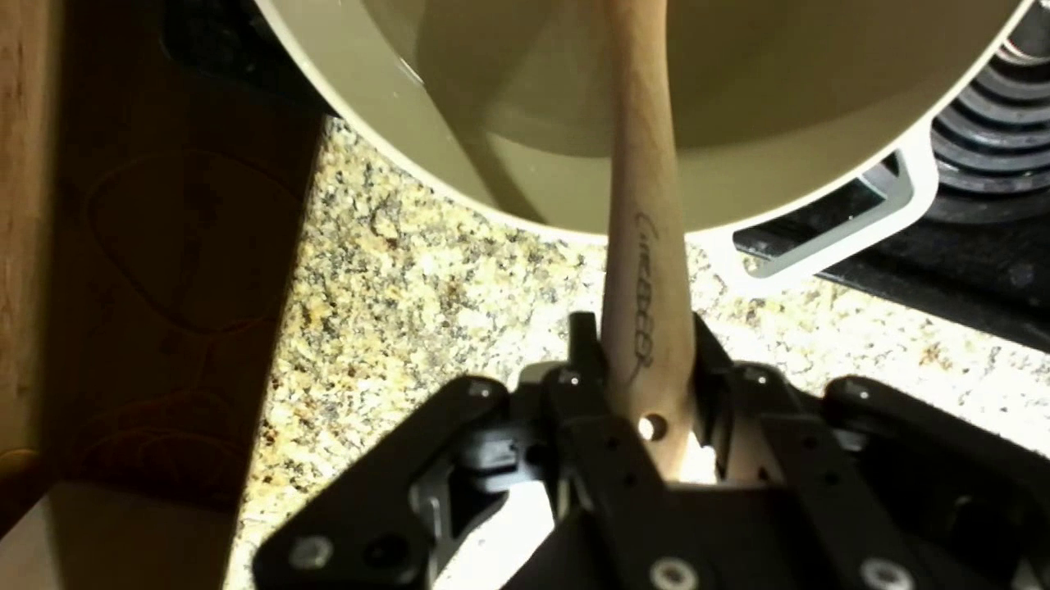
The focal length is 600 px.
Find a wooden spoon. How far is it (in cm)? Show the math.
Location: (646, 312)
Edges: (609, 239), (683, 239)
Span in the image = 683 − 609 = 74 px
True span ≈ 1.8 cm
Distance = focal length × true span ÷ span in the image = 600 × 1.8 ÷ 74 = 14.6 cm
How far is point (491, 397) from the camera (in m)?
0.118
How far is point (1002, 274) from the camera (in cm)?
35.2
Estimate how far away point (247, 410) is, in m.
1.382
